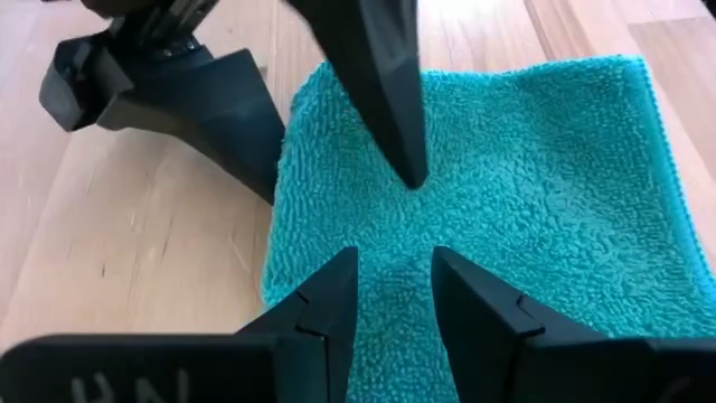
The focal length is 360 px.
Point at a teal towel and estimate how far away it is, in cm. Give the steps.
Location: (537, 202)
Opposite edges: (269, 235), (693, 225)
Size in the image = √((693 - 269)² + (235 - 225)²) = 424 px
Physical size ≈ 15.1 cm
Distance from the camera = focal length · physical size / size in the image = 360 · 15.1 / 424 = 12.8 cm
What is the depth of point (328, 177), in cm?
13.5
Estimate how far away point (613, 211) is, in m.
0.133
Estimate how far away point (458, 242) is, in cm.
13.2
